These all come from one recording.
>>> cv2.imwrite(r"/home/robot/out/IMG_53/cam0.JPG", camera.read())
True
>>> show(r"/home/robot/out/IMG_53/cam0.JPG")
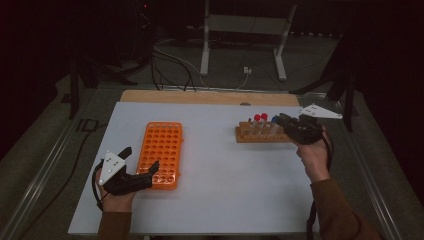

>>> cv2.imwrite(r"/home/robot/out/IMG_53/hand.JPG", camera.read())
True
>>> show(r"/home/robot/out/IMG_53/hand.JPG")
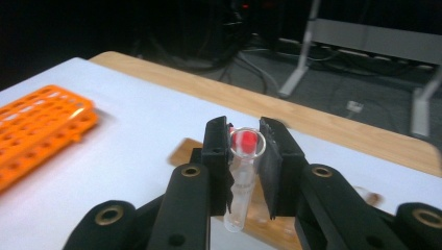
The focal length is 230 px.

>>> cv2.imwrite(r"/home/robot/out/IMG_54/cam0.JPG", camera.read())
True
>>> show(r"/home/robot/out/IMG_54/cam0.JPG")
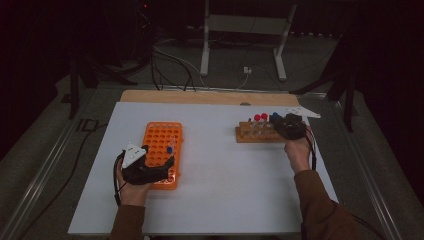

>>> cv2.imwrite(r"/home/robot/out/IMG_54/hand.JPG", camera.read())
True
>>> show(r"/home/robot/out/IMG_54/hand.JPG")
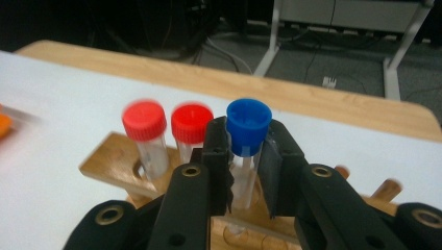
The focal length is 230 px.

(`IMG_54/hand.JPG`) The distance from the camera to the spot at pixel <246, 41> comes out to 1807 mm.
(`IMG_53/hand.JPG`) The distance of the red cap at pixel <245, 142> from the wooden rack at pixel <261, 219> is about 194 mm.
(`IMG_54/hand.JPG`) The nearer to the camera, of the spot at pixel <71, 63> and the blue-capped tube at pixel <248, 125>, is the blue-capped tube at pixel <248, 125>.
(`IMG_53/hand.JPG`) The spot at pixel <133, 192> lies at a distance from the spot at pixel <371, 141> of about 383 mm.
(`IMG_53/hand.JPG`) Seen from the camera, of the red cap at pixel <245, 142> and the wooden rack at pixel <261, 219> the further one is the wooden rack.
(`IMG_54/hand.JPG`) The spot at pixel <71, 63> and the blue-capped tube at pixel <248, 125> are 509 mm apart.
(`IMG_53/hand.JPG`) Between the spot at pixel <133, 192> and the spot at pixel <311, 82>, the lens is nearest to the spot at pixel <133, 192>.
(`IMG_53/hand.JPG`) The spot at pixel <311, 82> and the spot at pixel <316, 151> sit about 1369 mm from each other.
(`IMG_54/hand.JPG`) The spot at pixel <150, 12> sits 1362 mm from the camera.
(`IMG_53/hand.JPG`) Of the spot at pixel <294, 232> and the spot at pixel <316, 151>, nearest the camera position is the spot at pixel <294, 232>.
